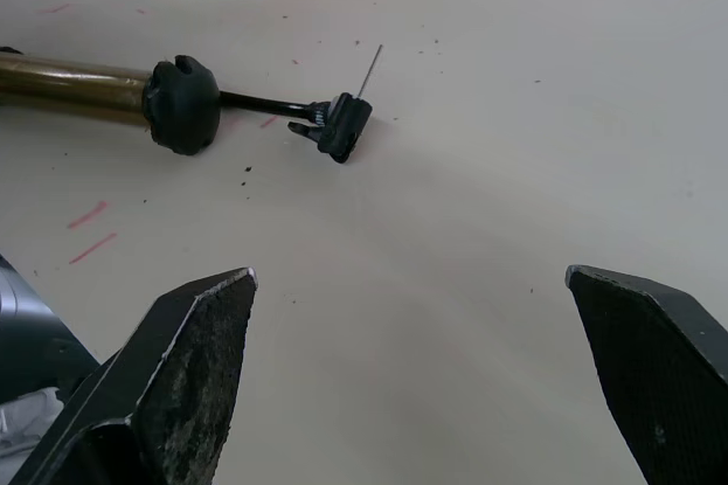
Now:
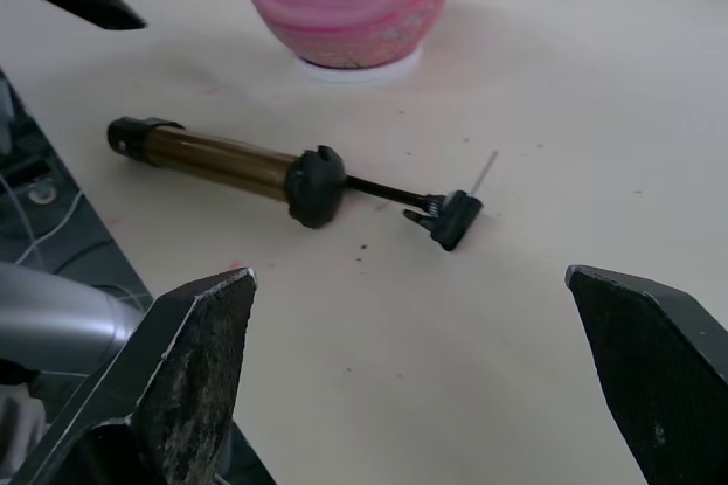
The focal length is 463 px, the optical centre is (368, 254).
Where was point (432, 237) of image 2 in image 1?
[320, 149]
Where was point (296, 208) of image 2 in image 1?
[160, 132]
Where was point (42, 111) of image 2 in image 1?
out of view
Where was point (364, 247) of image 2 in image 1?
[248, 169]
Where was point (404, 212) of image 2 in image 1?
[289, 125]
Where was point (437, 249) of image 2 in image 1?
[329, 162]
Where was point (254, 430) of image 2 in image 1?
hidden
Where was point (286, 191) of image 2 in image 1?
[146, 113]
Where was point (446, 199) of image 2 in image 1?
[331, 104]
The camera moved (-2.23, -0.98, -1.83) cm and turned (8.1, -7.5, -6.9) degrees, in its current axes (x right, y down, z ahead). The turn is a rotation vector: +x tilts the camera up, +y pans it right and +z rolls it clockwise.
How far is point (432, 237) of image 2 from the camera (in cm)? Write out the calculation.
Match in image 1: (320, 149)
Lens distortion: small
Corrected for the turn = (320, 149) rotated by (-8.1, 7.5, 6.9) degrees = (390, 215)
Shift in x = 390 - 432 = -42 px
Pixels from centre = 390 - 368 = 22 px
Depth = (focal length * move right - pixels from centre * move ahead) / shift = (463 * (-2.23) - 22 * (-1.83)) / (-42) = (-1032.49 - (-40.26)) / (-42) = -992.23 / (-42) = 23.6 cm
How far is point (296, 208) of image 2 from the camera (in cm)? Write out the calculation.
Match in image 1: (160, 132)
Lens distortion: small
Corrected for the turn = (160, 132) rotated by (-8.1, 7.5, 6.9) degrees = (245, 185)
Shift in x = 245 - 296 = -51 px
Pixels from centre = 245 - 368 = -123 px
Depth = (focal length * move right - pixels from centre * move ahead) / shift = (463 * (-2.23) - (-123) * (-1.83)) / (-51) = (-1032.49 - 225.09) / (-51) = -1257.58 / (-51) = 24.7 cm
